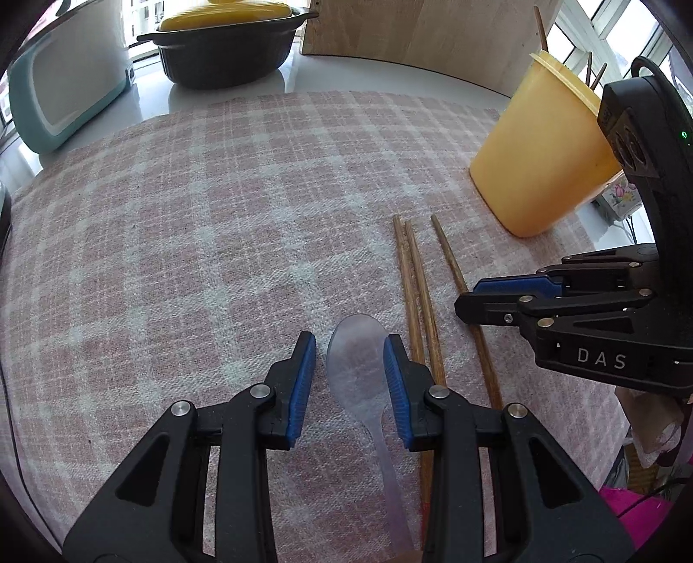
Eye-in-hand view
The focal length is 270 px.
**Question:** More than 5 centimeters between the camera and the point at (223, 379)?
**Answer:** yes

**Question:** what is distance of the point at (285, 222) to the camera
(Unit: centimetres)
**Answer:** 15.2 centimeters

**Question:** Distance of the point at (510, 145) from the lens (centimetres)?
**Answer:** 16.6 centimeters

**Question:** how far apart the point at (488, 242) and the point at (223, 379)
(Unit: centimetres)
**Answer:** 20.4 centimeters

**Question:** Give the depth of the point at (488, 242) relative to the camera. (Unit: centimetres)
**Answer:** 19.1 centimeters

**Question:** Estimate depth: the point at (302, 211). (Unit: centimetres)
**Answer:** 15.9 centimeters

